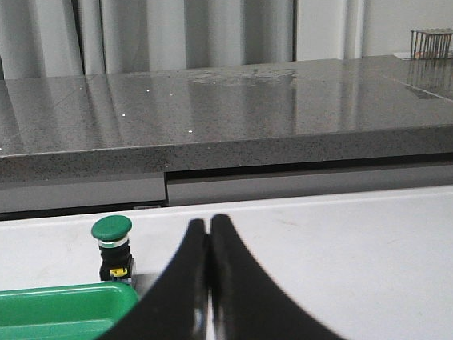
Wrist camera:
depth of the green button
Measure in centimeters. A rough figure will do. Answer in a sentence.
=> From the viewpoint of this photo, the green button is 38 cm away.
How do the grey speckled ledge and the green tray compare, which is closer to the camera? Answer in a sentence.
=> Depth-wise, of the grey speckled ledge and the green tray, the nearer is the green tray.
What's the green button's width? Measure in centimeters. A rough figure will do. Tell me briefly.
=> The estimated width of the green button is 4 cm.
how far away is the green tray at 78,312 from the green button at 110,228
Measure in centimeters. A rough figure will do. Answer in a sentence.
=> From the green button at 110,228 to the green tray at 78,312 it is 8 cm.
